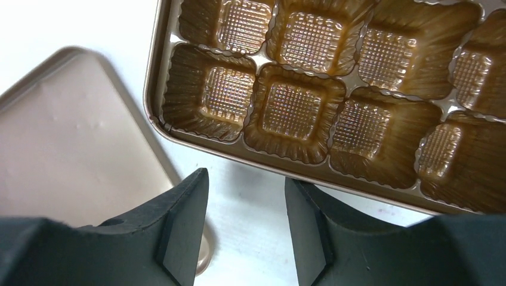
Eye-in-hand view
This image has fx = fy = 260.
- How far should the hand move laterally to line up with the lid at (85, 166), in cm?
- Left by 12.4 cm.
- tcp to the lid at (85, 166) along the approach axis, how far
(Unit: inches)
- 1.2 in.
